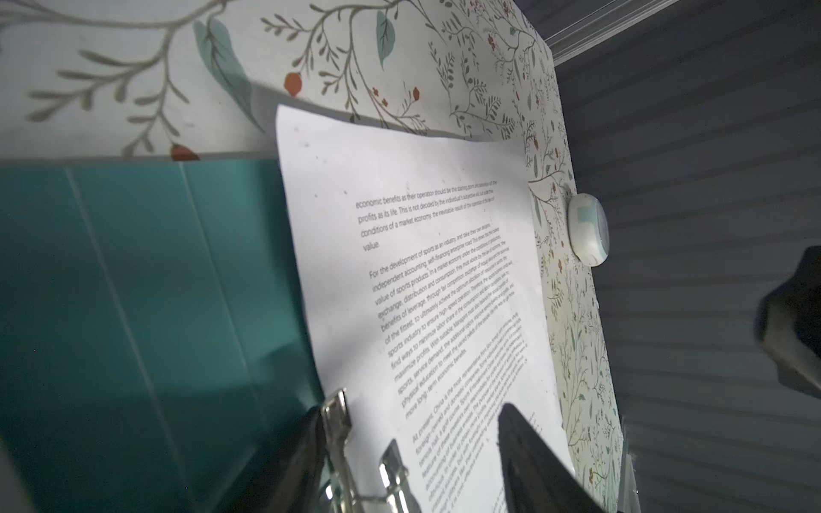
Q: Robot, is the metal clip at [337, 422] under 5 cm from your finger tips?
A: Yes
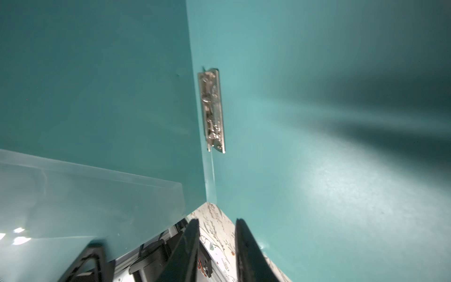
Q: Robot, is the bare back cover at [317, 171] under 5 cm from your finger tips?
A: No
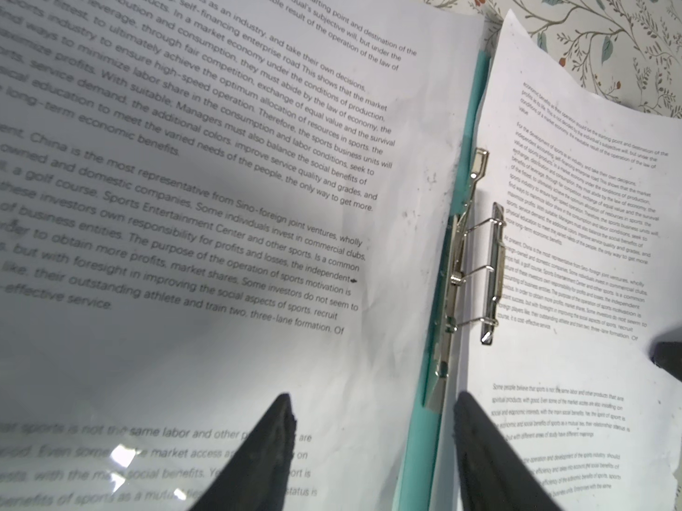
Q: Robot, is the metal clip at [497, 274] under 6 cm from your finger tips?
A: No
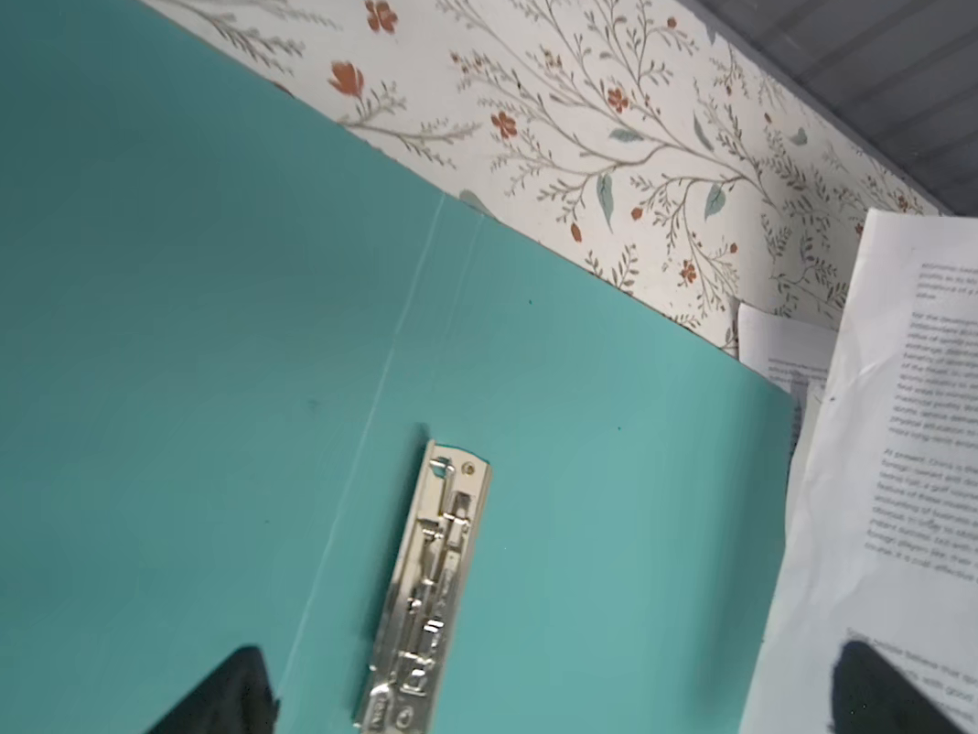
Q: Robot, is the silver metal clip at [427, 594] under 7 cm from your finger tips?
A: No
